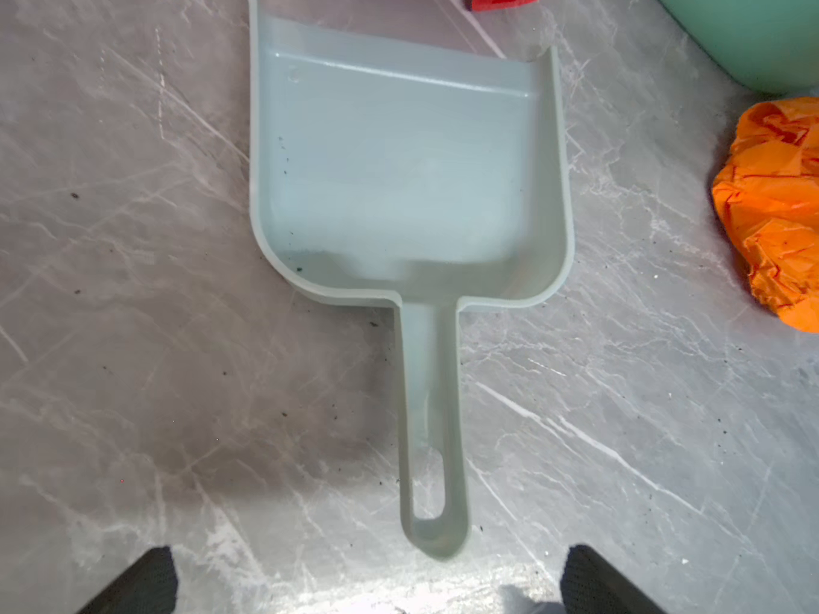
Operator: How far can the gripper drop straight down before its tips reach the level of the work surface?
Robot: about 6.2 cm
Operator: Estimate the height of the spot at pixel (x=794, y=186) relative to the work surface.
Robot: about 2.1 cm
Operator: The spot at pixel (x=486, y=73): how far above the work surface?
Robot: about 0.0 cm
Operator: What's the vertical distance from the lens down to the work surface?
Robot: about 15.8 cm
